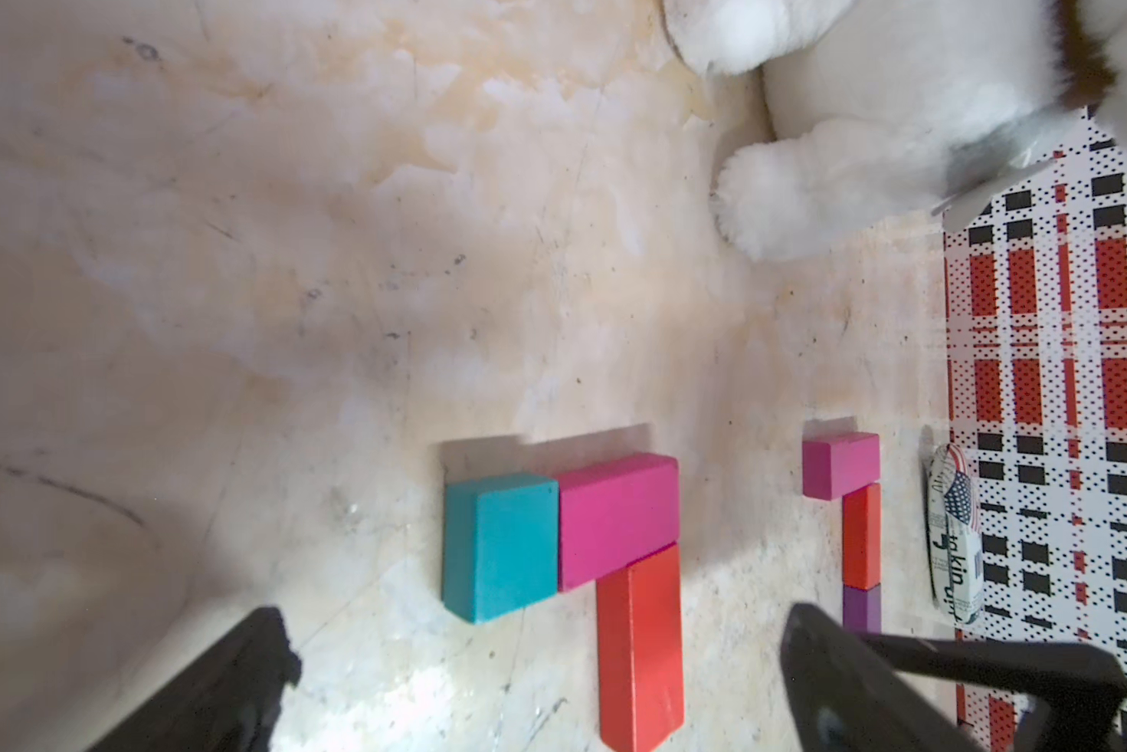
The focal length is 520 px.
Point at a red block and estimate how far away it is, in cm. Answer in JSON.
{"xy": [638, 596], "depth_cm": 17.0}
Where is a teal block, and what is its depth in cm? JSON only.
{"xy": [500, 548], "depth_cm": 13.2}
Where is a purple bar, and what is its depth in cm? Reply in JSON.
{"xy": [863, 599], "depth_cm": 32.2}
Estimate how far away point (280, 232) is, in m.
0.112
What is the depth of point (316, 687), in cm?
11.4
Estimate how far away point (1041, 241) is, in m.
0.567
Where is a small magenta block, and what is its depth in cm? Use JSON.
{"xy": [842, 458], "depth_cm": 29.4}
